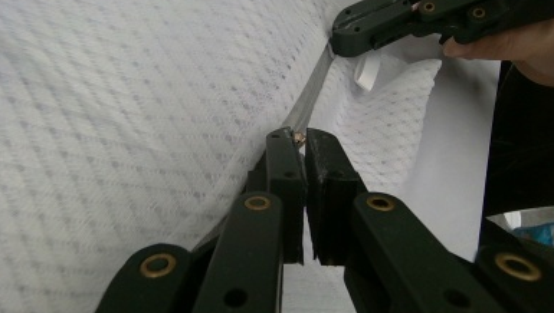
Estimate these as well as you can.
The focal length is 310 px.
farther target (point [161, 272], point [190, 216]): point [190, 216]
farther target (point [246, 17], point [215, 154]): point [246, 17]
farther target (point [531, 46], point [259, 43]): point [531, 46]
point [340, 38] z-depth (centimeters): 16.7
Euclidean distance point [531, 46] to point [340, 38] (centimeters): 10.8
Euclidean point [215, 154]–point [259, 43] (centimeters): 6.2
